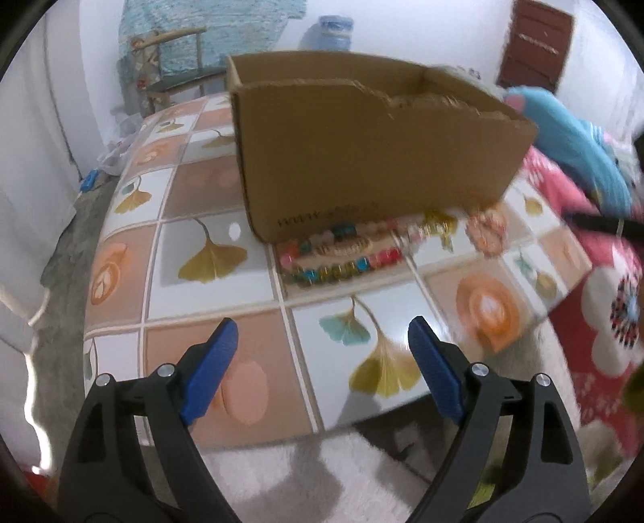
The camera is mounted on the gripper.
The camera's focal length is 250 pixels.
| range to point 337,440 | 10.1 centimeters. |
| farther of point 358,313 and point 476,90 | Point 476,90. |
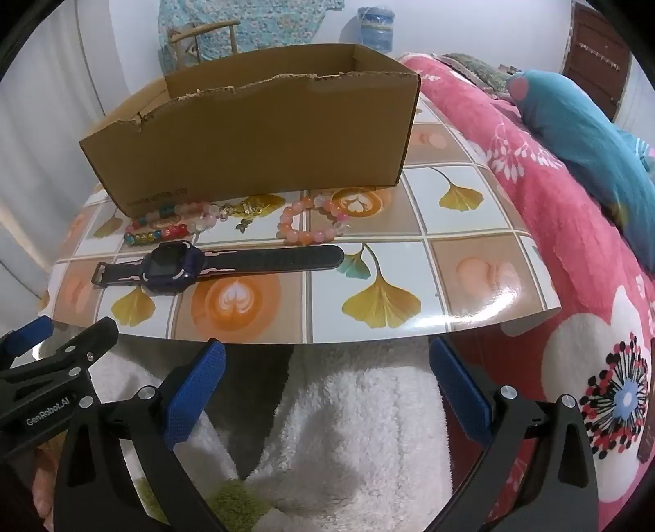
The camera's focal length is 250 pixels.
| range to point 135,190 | 19.1 centimeters. |
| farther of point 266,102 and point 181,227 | Point 181,227. |
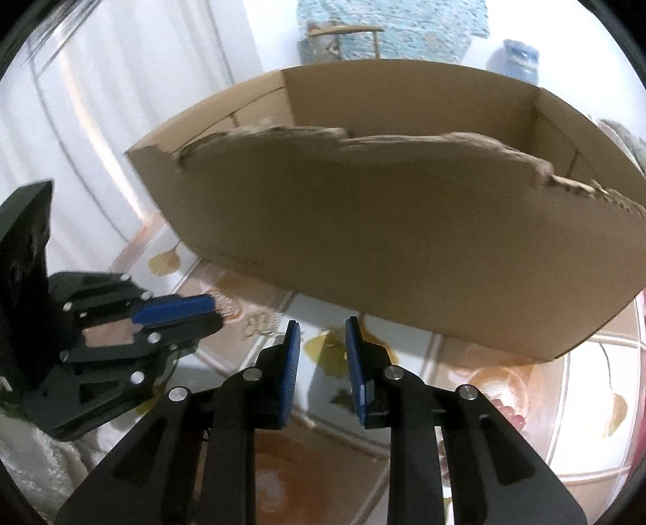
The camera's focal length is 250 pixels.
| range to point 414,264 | 9.0 centimeters. |
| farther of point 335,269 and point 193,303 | Point 193,303. |
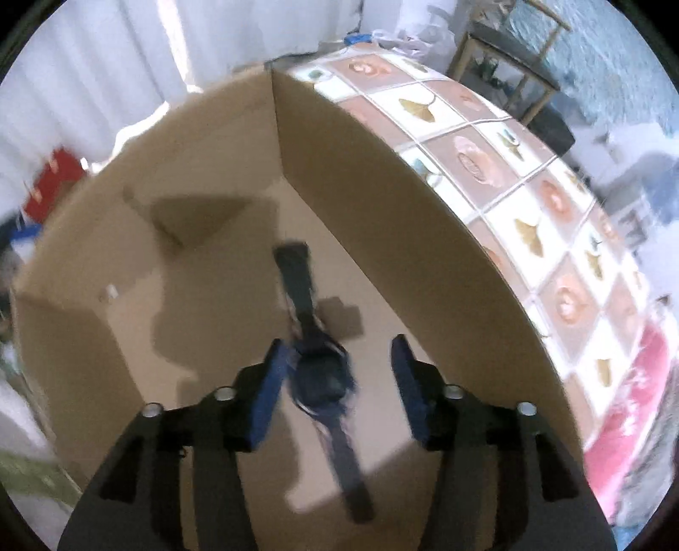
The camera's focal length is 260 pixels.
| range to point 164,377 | 18.0 centimeters. |
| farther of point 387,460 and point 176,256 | Point 176,256. |
